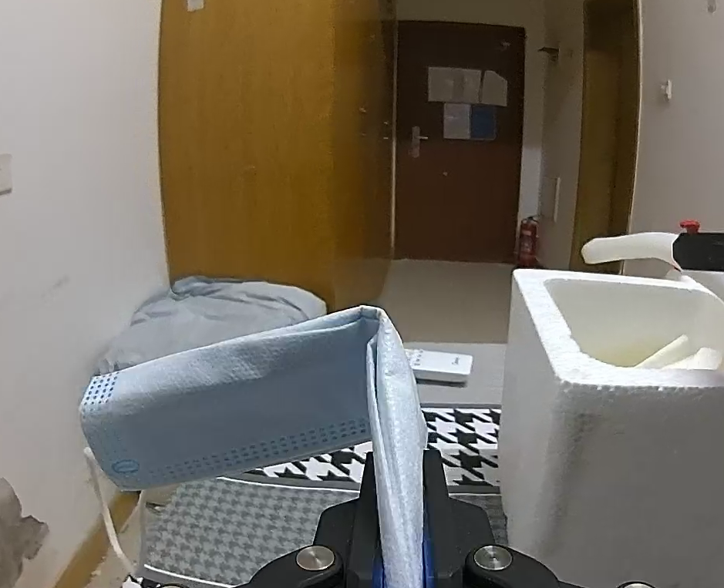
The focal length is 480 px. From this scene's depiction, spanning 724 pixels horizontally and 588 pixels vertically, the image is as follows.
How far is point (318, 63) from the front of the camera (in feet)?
4.31

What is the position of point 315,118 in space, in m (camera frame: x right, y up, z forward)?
(-0.145, 0.533, 1.368)

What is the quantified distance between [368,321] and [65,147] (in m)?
1.21

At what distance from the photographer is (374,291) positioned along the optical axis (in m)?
2.72

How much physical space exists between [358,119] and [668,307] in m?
1.81

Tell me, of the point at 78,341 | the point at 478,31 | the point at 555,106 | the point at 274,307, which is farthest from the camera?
the point at 478,31

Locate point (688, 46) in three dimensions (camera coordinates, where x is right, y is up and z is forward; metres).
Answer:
(1.199, 0.993, 1.313)

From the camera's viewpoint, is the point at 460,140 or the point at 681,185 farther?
the point at 460,140

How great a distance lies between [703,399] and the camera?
0.519 ft

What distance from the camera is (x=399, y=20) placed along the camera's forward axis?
3479 mm

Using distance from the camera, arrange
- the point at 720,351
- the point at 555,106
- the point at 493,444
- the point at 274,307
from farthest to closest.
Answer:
the point at 555,106
the point at 274,307
the point at 493,444
the point at 720,351

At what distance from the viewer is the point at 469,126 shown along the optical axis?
367.8 centimetres

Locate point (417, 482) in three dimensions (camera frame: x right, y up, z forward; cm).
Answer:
(1.1, -3.8, 9.0)

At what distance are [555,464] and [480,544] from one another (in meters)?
0.12

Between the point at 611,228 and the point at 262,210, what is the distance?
2119 millimetres

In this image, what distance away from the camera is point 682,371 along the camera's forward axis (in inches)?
6.65

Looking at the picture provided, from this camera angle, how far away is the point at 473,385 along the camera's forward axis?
493 mm

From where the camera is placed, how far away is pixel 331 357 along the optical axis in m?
0.11

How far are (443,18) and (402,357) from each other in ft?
13.45

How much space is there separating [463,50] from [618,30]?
1562 mm

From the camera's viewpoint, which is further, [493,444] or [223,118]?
[223,118]

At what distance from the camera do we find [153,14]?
125.1 cm

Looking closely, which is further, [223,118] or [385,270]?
[385,270]
